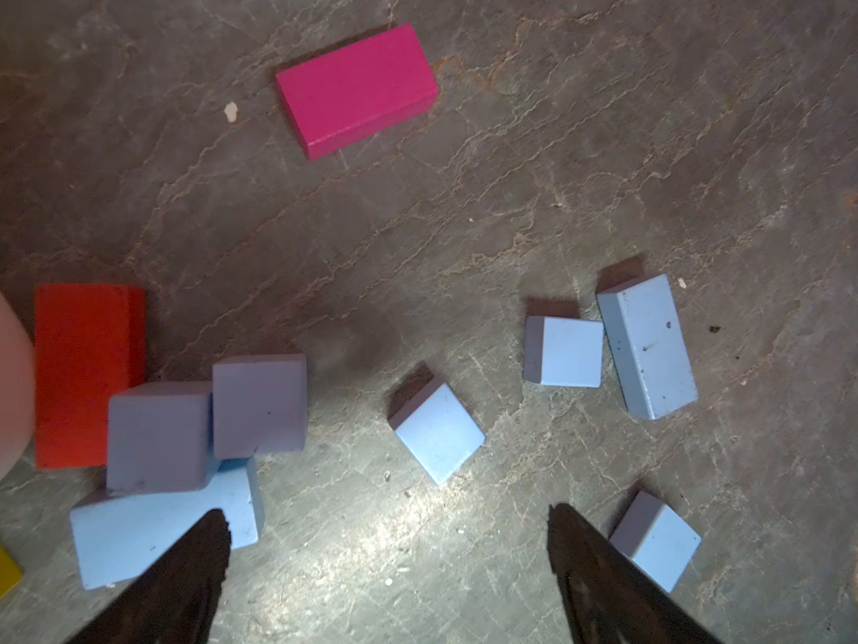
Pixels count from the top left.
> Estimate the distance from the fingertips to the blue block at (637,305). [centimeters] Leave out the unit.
14.9
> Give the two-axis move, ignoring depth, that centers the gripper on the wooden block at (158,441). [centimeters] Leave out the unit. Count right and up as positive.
-7.5, 0.1
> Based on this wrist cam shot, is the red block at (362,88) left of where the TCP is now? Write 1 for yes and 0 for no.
1
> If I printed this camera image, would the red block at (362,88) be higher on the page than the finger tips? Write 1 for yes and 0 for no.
1
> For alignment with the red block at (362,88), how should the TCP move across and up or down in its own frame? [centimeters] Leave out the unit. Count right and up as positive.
-1.0, 10.0
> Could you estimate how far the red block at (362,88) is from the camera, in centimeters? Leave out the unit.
14.5
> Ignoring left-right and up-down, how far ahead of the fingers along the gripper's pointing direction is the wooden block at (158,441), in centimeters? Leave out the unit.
2.6
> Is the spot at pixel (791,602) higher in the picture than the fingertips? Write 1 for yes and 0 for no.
0
